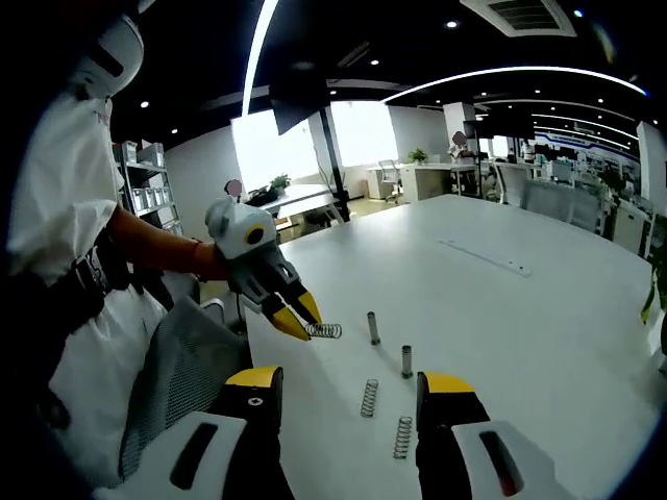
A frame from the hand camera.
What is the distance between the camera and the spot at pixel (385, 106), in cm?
423.7
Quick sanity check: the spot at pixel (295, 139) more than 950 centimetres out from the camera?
No
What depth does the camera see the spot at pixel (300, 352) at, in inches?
13.5
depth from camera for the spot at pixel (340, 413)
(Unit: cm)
23.6
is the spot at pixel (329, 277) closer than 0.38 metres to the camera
No
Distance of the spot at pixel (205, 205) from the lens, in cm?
351.2
